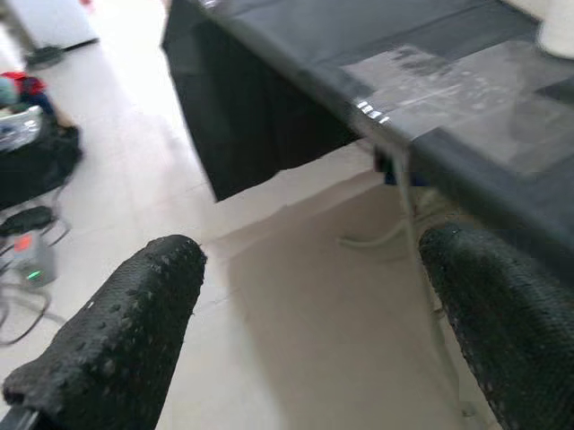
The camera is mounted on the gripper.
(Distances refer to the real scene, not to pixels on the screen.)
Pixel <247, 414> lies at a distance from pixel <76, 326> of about 0.837 m.
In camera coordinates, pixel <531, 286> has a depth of 0.066 m.
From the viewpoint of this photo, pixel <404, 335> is 0.839 m away.
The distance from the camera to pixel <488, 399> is 0.079 m.
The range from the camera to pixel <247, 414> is 0.791 m.
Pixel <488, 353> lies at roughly 0.074 m from the camera.
